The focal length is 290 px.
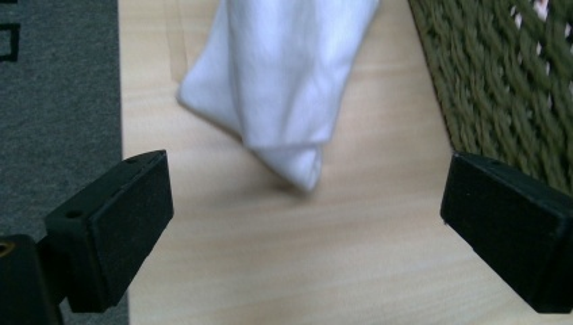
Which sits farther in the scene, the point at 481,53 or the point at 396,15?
the point at 396,15

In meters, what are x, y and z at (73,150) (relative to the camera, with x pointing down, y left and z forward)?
(-0.028, 0.548, 0.751)

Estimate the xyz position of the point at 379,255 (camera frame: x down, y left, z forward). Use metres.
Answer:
(0.049, -0.050, 0.154)

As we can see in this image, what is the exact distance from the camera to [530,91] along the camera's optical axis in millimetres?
126

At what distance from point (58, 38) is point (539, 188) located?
42.95 inches

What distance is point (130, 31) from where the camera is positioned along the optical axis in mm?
168

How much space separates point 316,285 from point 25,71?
39.97 inches

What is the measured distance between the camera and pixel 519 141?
0.13 m

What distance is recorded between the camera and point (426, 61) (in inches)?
7.41

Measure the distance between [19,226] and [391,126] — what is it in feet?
2.91

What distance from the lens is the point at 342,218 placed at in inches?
6.16

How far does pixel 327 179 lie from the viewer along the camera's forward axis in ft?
0.53

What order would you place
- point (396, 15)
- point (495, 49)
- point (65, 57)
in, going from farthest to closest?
point (65, 57) > point (396, 15) > point (495, 49)

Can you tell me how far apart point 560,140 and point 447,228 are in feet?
0.22

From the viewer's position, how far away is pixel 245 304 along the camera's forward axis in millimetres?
140

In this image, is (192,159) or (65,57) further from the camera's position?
(65,57)

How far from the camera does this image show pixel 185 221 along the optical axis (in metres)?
0.15
